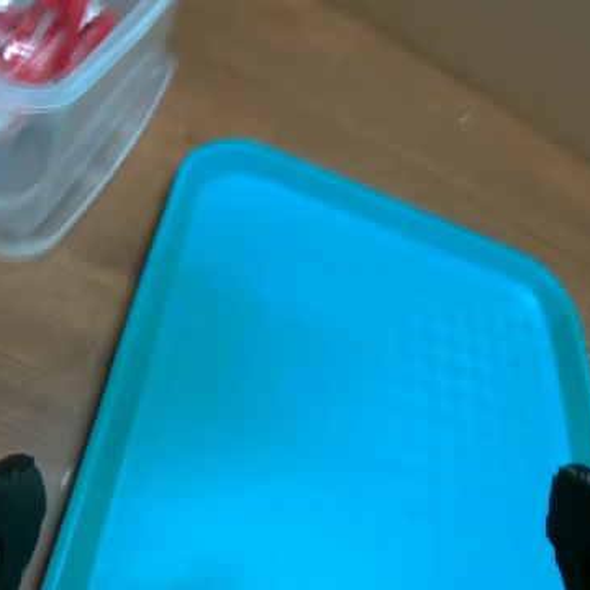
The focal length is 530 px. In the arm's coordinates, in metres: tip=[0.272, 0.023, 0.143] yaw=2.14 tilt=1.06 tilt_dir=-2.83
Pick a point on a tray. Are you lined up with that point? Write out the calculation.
Tray: pixel (349, 410)
Spot straight below the gripper: (139, 555)
Gap right in the image ≈ 0.101 m
Gap up in the image ≈ 0.076 m
Image right, in the arm's axes = (cos(yaw), sin(yaw)) = (cos(2.14), sin(2.14)) = (-0.539, 0.842)
Image up, in the arm's axes = (-sin(yaw), cos(yaw)) = (-0.842, -0.539)
Move = gap right × image right + gap up × image up = 0.101 × (-0.539, 0.842) + 0.076 × (-0.842, -0.539) = (-0.118, 0.044) m
Goal = tip + move = (0.272, 0.023) + (-0.118, 0.044) = (0.154, 0.067) m
Length of the move = √((-0.118)² + 0.044²) = 0.126 m
Lined up (within 0.02 m)? 0.126 ≥ 0.02, so no
